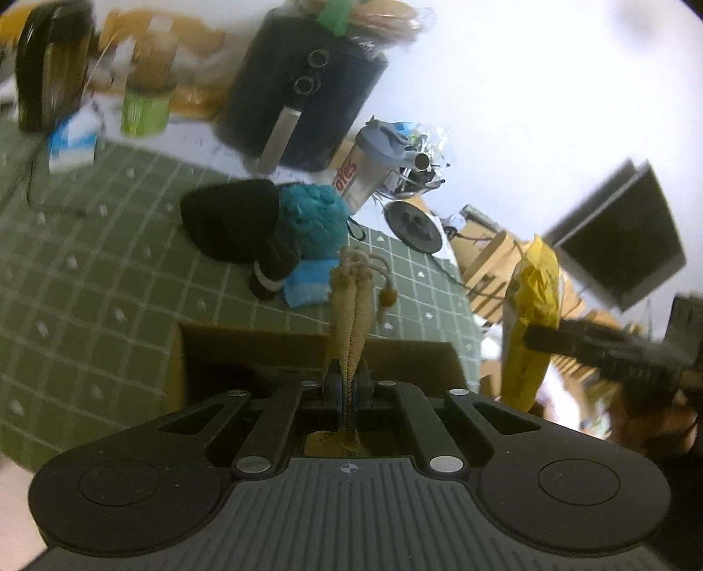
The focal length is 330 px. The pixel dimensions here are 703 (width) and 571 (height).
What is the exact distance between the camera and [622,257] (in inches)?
40.78

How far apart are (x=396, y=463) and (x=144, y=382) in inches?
12.59

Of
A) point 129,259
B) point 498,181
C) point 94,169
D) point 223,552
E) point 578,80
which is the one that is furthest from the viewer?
point 498,181

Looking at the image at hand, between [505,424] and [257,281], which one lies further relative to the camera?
[257,281]

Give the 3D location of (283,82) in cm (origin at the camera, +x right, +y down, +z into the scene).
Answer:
(-10.4, -32.9, 43.3)

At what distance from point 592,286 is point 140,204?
1755 millimetres

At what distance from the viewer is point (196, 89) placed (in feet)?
1.824

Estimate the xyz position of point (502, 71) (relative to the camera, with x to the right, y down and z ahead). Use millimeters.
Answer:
(421, -602, 673)

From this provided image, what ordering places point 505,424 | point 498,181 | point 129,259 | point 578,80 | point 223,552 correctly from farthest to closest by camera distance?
point 498,181 → point 578,80 → point 129,259 → point 505,424 → point 223,552

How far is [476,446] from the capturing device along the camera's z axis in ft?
0.215

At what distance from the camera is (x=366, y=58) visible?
414 millimetres

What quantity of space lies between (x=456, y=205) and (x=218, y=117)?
2.646 ft

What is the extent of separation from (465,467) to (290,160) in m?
0.597

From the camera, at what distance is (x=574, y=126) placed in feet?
2.469

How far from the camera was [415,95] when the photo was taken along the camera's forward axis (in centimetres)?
76.5

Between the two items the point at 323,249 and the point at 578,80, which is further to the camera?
the point at 578,80

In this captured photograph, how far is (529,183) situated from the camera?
0.954 meters

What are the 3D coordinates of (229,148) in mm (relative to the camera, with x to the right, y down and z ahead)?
(-223, -267, 542)

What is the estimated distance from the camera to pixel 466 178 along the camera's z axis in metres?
0.969

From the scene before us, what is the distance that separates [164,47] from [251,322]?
457 millimetres

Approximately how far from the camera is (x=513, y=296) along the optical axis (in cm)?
21.2

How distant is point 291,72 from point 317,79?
4.3 centimetres

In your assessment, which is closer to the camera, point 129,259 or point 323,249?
point 129,259
